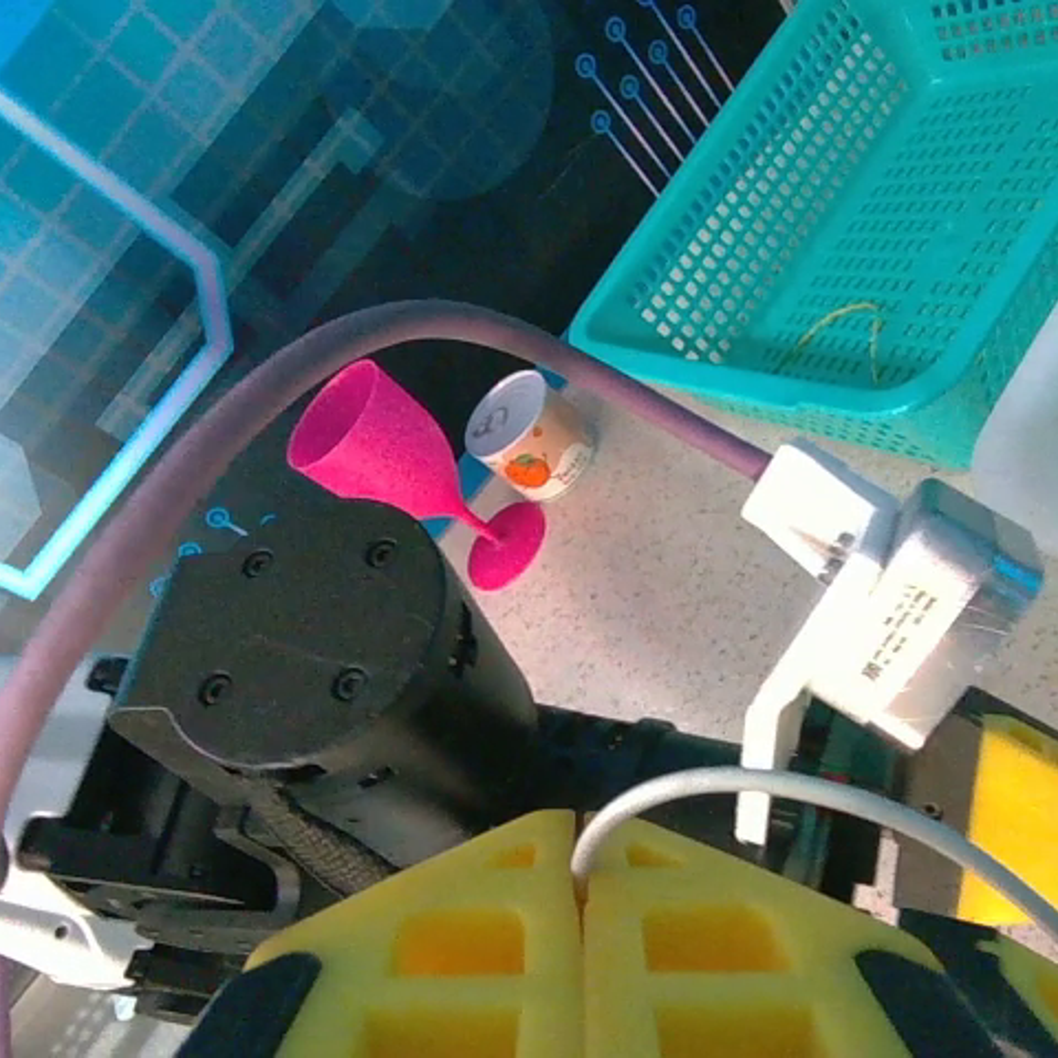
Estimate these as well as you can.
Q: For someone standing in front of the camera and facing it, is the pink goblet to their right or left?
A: right
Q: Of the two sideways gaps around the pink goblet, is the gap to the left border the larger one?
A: no
